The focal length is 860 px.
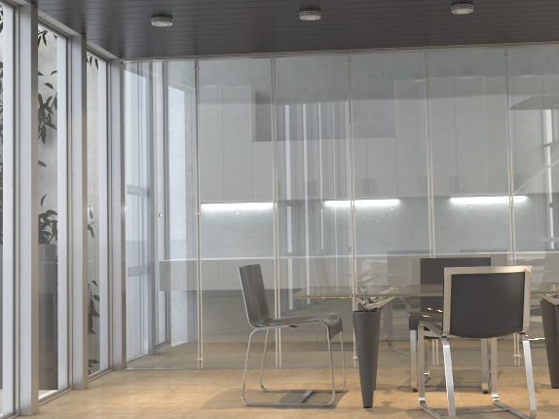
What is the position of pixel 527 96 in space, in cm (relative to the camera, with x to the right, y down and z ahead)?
(209, -95, 714)

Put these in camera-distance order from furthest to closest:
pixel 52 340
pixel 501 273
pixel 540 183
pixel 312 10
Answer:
pixel 540 183 → pixel 52 340 → pixel 312 10 → pixel 501 273

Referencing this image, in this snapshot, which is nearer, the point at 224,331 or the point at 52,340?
the point at 52,340

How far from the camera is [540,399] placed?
5.71 m

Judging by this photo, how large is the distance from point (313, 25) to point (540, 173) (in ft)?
7.60

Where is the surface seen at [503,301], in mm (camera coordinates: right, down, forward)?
(1316, 543, 5041)

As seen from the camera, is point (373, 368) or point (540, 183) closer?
point (373, 368)

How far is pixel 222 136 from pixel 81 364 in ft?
7.28

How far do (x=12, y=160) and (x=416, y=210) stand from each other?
130 inches

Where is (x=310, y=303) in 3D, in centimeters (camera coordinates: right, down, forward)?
(26, 80, 737)

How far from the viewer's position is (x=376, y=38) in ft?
22.6

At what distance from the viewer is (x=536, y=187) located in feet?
23.3

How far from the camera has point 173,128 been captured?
7.56 m

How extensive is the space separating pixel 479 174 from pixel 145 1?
124 inches

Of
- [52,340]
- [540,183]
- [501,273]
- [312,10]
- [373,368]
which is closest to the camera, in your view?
[501,273]

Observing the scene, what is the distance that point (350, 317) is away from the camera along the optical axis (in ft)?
23.9

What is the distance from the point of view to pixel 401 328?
7257mm

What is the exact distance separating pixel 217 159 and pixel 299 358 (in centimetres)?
184

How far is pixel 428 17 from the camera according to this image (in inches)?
245

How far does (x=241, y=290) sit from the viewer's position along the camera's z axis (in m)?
7.46

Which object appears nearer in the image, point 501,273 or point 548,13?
point 501,273

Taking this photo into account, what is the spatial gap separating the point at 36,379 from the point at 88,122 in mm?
2271

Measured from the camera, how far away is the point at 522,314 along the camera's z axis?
200 inches
